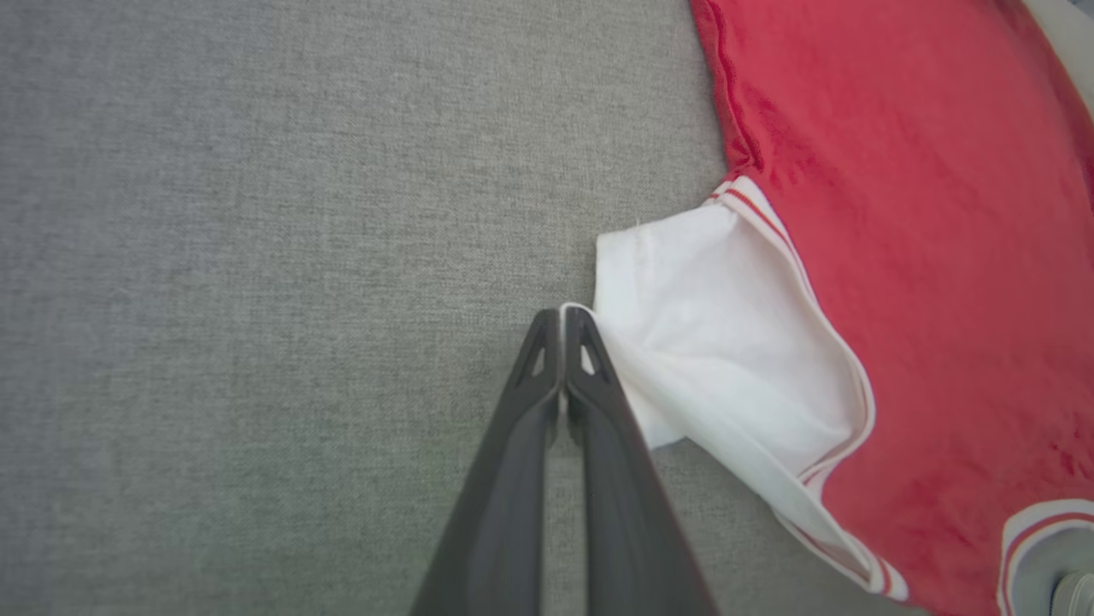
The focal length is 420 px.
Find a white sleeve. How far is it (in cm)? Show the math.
Location: (709, 343)
Edge pixels: (668, 217), (826, 561)
Apparent size = sqrt((826 - 668)^2 + (561 - 217)^2) = 379 px
Physical size: about 13.0 cm
Distance = focal length * physical size / apparent size = 420 * 13.0 / 379 = 14.4 cm
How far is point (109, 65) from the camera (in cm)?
11.2
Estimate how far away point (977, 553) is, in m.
0.15
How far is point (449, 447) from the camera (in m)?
0.12
